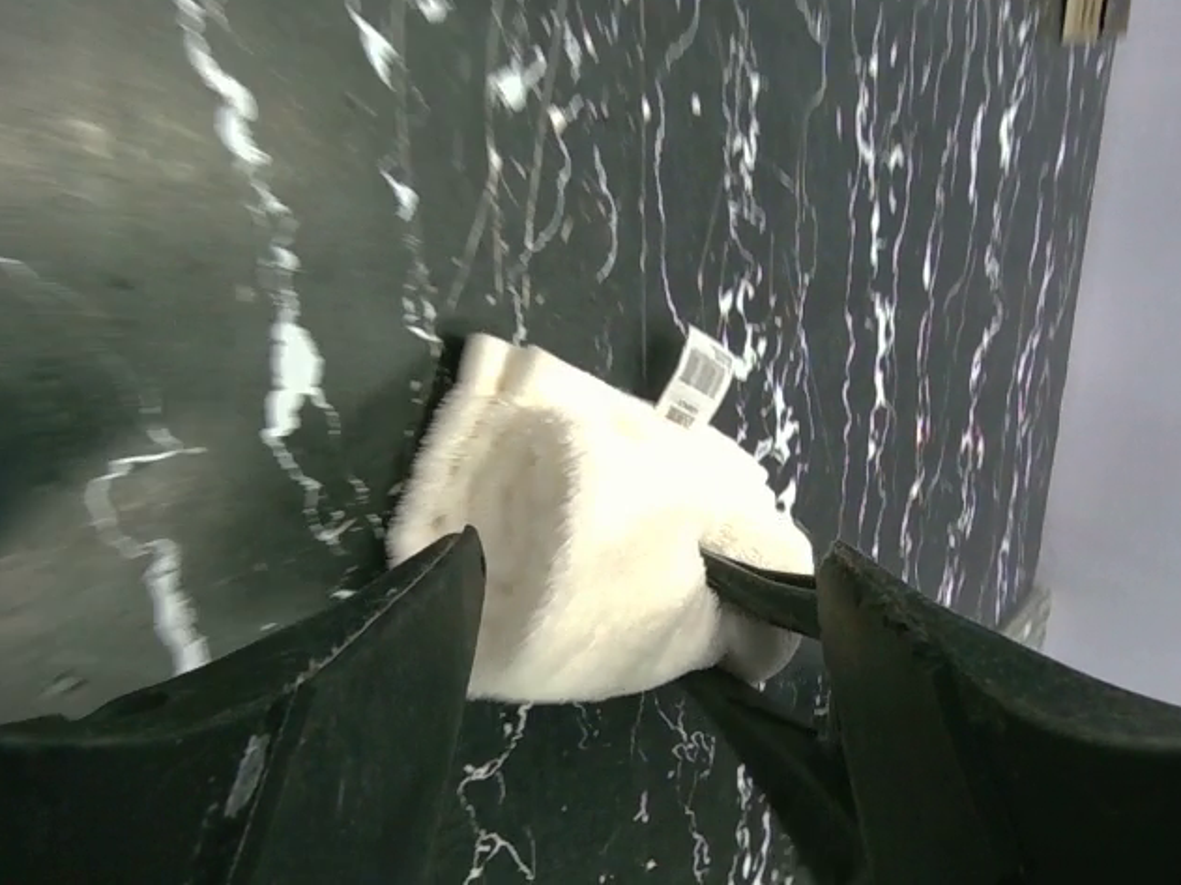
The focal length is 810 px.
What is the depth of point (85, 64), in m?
0.15
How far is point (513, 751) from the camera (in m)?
0.28
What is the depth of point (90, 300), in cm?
15.7
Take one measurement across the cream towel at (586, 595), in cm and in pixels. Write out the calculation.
True size ≈ 9.7 cm
Edge pixels: (537, 703), (666, 420)
Apparent size = √((666 - 537)² + (703 - 420)²) = 311 px
